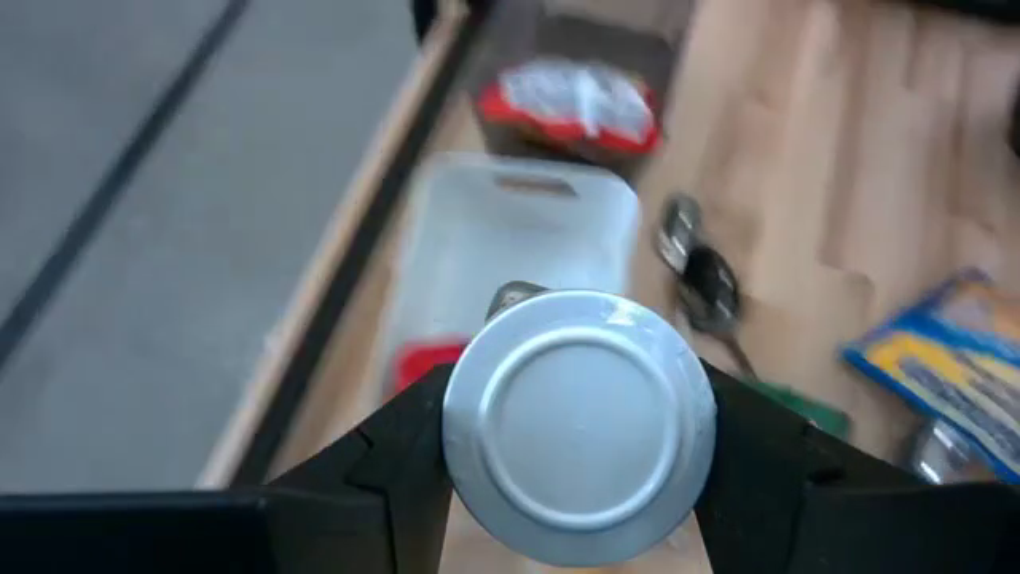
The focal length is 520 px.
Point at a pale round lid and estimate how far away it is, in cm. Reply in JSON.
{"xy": [579, 407], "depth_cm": 8.2}
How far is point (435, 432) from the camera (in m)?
0.084
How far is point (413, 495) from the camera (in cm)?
7.5
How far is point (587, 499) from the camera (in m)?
0.081
